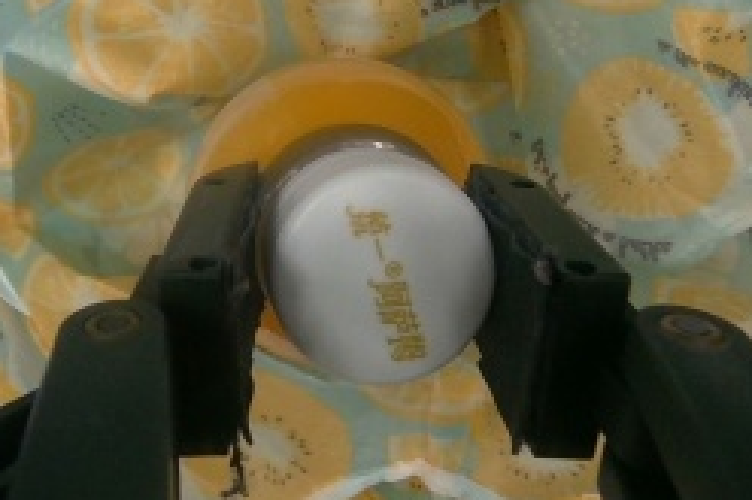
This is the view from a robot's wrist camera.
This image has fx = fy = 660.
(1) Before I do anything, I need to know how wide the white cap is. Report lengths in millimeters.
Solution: approx. 30 millimetres
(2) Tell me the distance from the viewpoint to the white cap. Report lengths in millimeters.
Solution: approx. 87 millimetres
